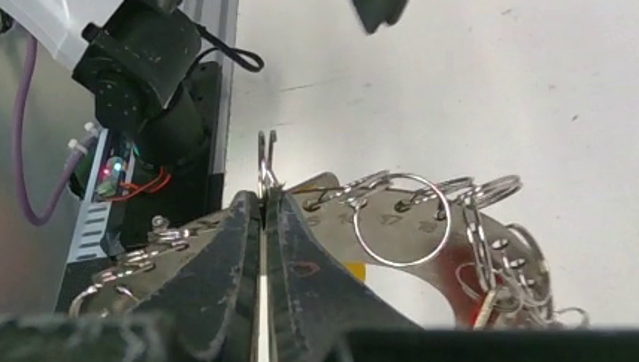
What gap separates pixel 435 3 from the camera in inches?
23.63

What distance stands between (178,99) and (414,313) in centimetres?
23.5

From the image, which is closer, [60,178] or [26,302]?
[26,302]

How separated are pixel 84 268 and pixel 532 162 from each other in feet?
1.132

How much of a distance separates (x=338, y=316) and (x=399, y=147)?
1.419 feet

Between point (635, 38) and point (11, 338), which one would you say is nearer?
point (11, 338)

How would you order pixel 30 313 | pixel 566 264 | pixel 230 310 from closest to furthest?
pixel 230 310
pixel 566 264
pixel 30 313

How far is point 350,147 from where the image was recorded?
517mm

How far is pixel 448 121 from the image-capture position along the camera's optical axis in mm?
512

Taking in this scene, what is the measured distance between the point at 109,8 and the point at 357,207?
1.131ft

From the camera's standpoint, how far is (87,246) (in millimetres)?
509

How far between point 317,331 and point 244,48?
0.569 meters

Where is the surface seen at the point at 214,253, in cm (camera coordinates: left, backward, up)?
(1.7, -10.3, -1.1)

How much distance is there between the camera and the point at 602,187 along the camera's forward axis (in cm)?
45.0

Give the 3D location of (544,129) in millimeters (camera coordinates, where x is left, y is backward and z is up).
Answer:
(-165, -488, 39)

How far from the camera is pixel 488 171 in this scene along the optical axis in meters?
0.476

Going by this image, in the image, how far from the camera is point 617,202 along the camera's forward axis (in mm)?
440

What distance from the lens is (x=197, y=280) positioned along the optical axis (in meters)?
0.092

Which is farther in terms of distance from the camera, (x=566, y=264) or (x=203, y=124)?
(x=203, y=124)

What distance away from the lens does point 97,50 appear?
42.8cm

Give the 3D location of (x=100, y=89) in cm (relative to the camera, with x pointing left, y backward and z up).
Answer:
(15.8, -45.0, 6.6)

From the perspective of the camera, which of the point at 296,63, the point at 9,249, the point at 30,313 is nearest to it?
the point at 30,313

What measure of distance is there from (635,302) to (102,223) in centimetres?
38.5
